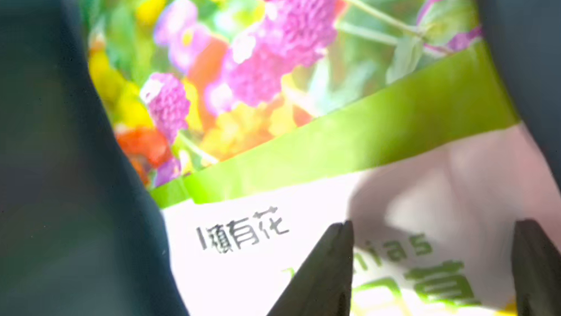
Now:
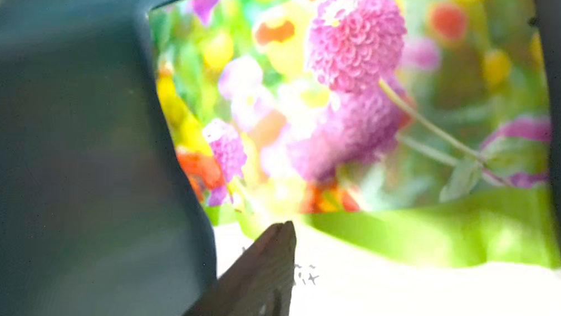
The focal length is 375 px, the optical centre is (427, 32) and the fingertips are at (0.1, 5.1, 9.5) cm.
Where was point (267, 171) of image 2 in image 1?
[213, 111]
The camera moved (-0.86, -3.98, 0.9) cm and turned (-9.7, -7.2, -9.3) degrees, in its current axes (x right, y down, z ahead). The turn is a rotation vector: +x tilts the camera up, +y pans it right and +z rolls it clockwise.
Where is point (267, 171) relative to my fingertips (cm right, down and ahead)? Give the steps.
Match in image 1: (213, 111)
Lens distortion: small
With the camera's turn undone = (213, 111) rotated by (9.7, 7.2, 9.3) degrees = (270, 15)
Parallax in y = 15 - 171 = -156 px
Pixels from centre = 15 - 32 = -17 px
Depth = (focal length * move down - pixels from centre * move ahead) / parallax = (375 * (-3.98) - (-17) * 0.9) / (-156) = (-1492.5 - (-15.3)) / (-156) = -1477.2 / (-156) = 9.5 cm
Right of the camera: about -4.0 cm
Down from the camera: about 3.2 cm
Offset = (right, down, depth) - fingertips = (-4.0, 3.2, 9.5) - (0.1, 5.1, 9.5) = (-4.1, -1.9, 0.0) cm
Between the fingers? maybe
